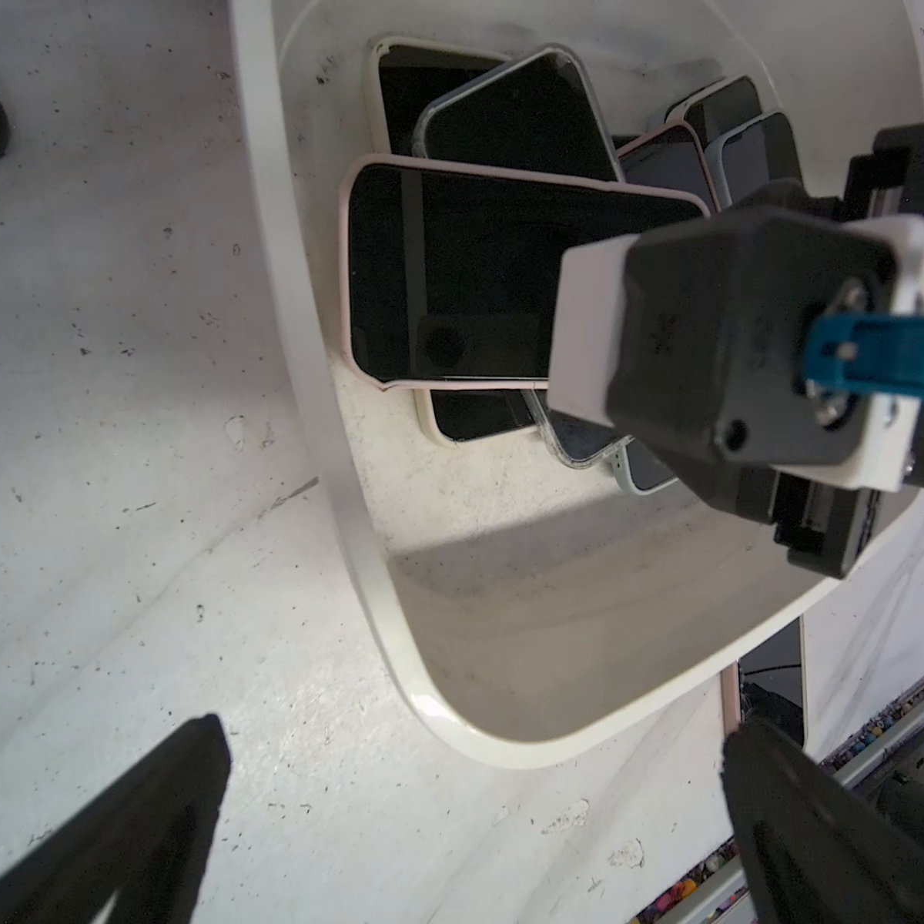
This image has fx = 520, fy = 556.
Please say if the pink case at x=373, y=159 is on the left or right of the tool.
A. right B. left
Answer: B. left
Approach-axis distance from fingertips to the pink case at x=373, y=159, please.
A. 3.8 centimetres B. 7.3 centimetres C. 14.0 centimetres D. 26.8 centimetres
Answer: C. 14.0 centimetres
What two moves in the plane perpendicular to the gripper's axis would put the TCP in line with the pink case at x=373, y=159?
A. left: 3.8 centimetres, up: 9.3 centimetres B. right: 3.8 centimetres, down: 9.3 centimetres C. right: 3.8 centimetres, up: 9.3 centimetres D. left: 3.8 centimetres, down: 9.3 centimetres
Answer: A. left: 3.8 centimetres, up: 9.3 centimetres
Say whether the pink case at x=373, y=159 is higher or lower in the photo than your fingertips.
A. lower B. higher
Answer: B. higher
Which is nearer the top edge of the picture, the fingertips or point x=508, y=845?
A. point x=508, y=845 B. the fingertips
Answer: B. the fingertips
